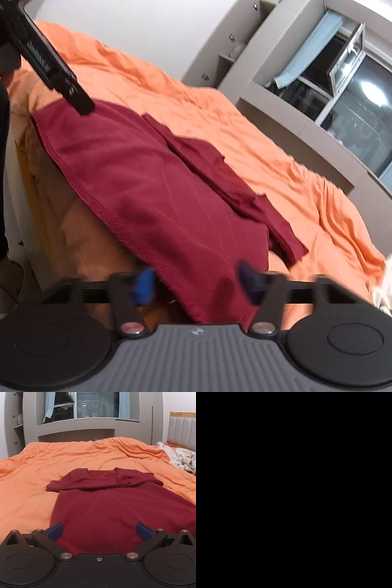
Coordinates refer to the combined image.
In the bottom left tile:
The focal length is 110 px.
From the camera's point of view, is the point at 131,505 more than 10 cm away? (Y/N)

Y

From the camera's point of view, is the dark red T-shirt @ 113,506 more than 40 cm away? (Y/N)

N

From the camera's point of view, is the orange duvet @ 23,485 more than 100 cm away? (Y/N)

N

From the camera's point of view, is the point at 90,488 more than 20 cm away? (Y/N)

Y

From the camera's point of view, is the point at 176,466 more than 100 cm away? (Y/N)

N

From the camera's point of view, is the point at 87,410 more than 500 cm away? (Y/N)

N

